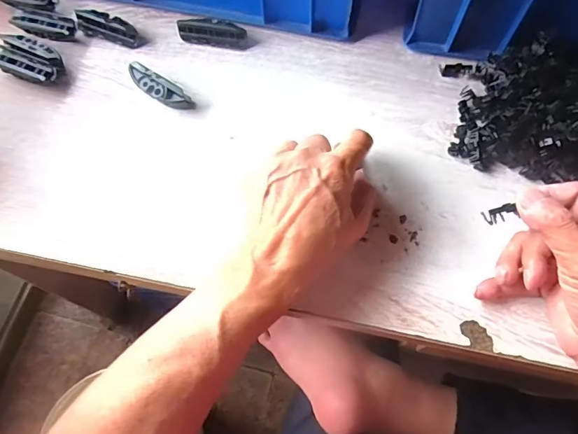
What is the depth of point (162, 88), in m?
0.413
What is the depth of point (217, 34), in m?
0.444
